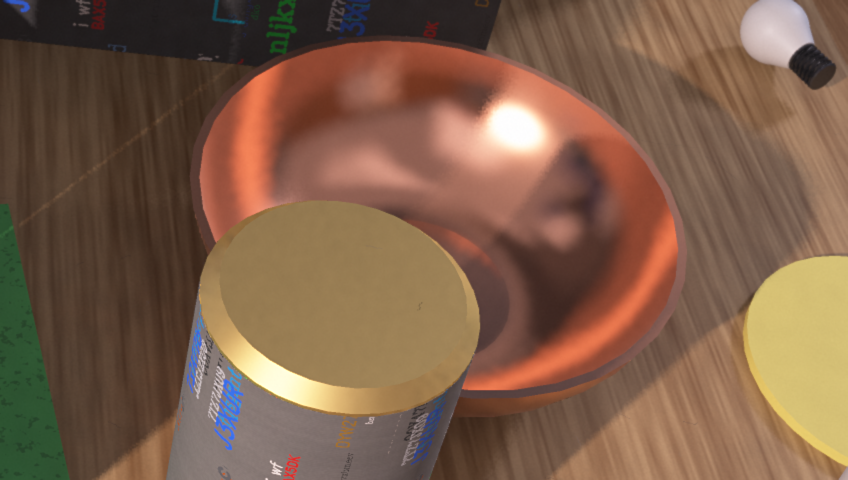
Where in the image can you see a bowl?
(474, 184)

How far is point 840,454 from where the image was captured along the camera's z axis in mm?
540

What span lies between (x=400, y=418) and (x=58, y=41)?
0.948 ft

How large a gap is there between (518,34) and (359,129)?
0.117 meters

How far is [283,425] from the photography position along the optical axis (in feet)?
1.203

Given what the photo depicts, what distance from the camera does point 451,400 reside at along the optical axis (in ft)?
1.253

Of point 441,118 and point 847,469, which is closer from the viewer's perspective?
point 847,469

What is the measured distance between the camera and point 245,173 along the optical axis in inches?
21.41

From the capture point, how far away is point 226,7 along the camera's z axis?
596 mm

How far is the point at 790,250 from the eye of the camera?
610mm

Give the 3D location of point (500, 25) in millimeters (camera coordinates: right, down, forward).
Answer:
(31, -87, 668)

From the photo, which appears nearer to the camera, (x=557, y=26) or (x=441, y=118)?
(x=441, y=118)

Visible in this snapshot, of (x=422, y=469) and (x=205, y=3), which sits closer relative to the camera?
(x=422, y=469)

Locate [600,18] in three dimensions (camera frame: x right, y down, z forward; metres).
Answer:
(0.073, -0.092, 0.686)

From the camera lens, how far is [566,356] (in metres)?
0.531

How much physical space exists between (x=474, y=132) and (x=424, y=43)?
3.7 centimetres

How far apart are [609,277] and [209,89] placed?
0.164 meters

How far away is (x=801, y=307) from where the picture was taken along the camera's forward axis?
0.584 m
